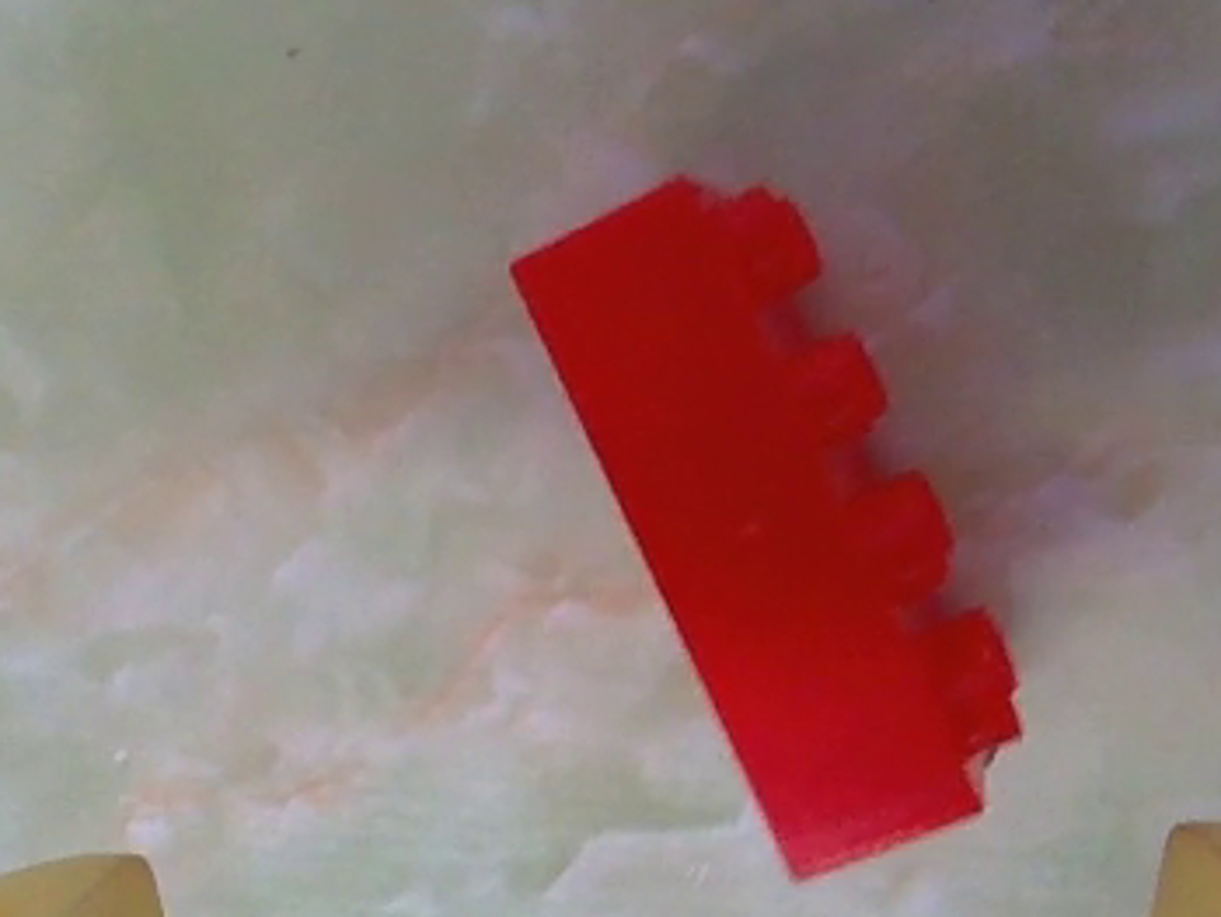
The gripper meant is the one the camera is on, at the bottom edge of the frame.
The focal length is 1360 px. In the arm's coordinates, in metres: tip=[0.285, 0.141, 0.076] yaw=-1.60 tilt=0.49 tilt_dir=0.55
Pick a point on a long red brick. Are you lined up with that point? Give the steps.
Long red brick: at (769, 528)
Where the gripper would land: (771, 731)
Gap right in the picture ~ 0.000 m
Gap up in the picture ~ 0.020 m
Picture right, in the arm's axes = (cos(yaw), sin(yaw)) = (cos(-1.60), sin(-1.60)) = (-0.029, -1.000)
Picture up, in the arm's axes = (-sin(yaw), cos(yaw)) = (1.000, -0.029)
Move = gap right * picture right + gap up * picture up = 0.000 * (-0.029, -1.000) + 0.020 * (1.000, -0.029) = (0.020, -0.001) m
New position = tip + move = (0.285, 0.141) + (0.020, -0.001) = (0.305, 0.140) m
Length of the move = sqrt(0.020**2 + (-0.001)**2) = 0.02002 m
Lined up (within 0.02 m)? 0.02002 >= 0.02, so no
